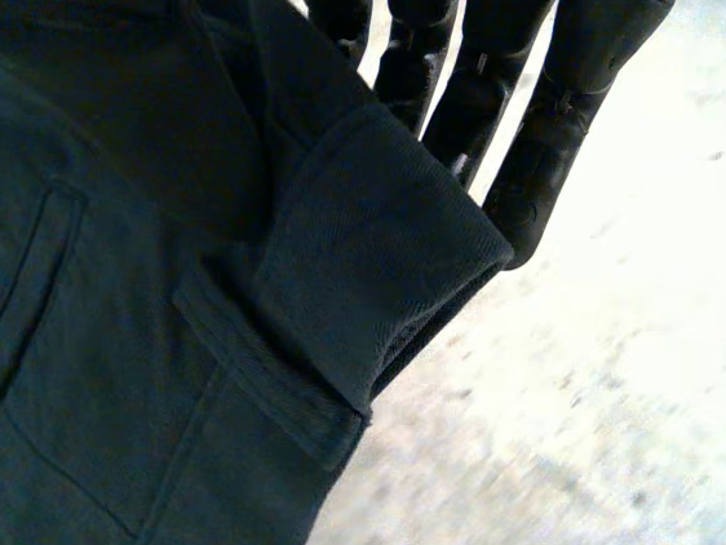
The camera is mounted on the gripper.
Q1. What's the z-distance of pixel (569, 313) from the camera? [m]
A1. About 0.59m from the camera.

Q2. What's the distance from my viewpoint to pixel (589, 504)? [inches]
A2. It's 19in away.

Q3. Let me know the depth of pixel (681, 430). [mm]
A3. The depth is 522mm.

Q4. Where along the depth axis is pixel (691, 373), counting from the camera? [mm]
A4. Approximately 552mm.

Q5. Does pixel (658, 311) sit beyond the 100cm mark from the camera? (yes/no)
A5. No

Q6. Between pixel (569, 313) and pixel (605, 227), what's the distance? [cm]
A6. Close to 14cm.

